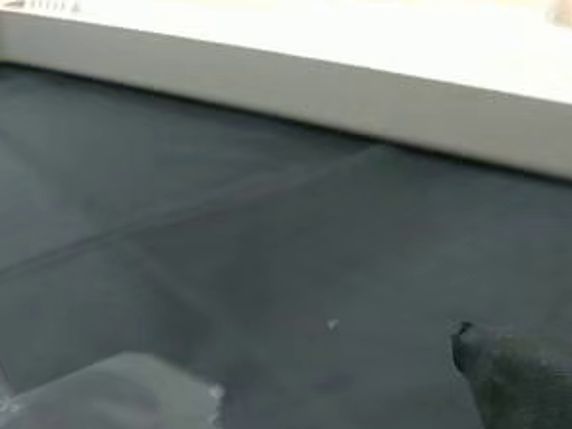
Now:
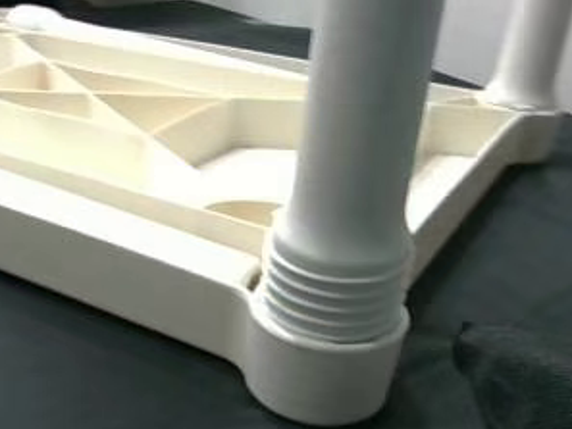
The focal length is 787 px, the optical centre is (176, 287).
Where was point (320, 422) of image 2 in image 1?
out of view
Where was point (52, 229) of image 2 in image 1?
[571, 110]
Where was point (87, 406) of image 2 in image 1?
out of view
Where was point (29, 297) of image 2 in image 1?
[530, 182]
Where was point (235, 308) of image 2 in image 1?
out of view
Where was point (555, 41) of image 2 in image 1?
out of view
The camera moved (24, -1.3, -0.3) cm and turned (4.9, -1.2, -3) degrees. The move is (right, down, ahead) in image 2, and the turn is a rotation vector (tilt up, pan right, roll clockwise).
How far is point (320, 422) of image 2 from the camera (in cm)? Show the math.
Same point in image 1: out of view, so can't triangulate
Depth ~ 28.1 cm
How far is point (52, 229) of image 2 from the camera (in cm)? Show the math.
Same point in image 1: (571, 110)
Lens distortion: small
With the camera's turn undone = (571, 110) rotated by (-4.9, 1.2, 3) degrees = (593, 199)
Shift in x = 593 - 52 = 541 px
Pixels from centre = 593 - 176 = 417 px
Depth = (focal length * move right - pixels from centre * move ahead) / shift = (787 * 24 - 417 * (-0.3)) / 541 = (18888 - (-125.1)) / 541 = 19013.1 / 541 = 35.1 cm
